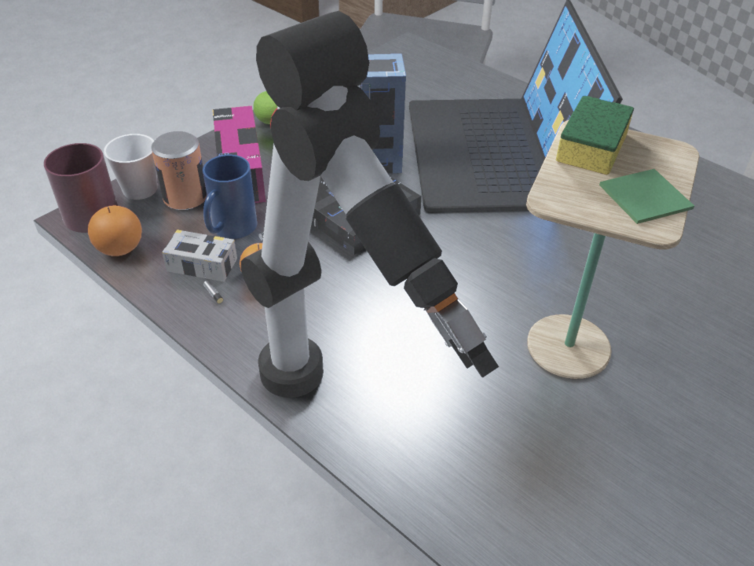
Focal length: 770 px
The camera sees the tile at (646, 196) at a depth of 0.82 metres.
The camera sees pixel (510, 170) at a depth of 1.33 metres.
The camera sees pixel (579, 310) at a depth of 1.00 metres.
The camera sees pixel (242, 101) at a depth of 3.13 metres.
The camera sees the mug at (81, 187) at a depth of 1.16 metres.
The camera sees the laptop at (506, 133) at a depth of 1.42 metres.
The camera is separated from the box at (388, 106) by 1.25 metres.
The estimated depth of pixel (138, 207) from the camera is 1.27 metres.
